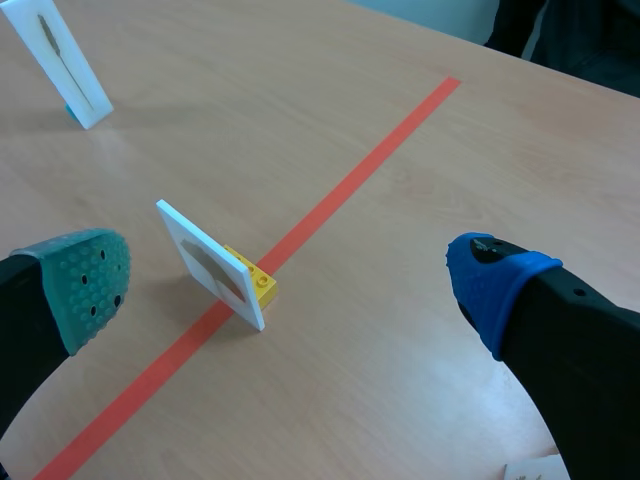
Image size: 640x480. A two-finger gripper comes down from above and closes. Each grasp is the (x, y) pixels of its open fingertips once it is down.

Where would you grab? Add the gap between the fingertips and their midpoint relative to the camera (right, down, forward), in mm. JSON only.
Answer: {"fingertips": [[178, 271], [223, 230]], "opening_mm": 46, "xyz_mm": [-94, 9, 294]}

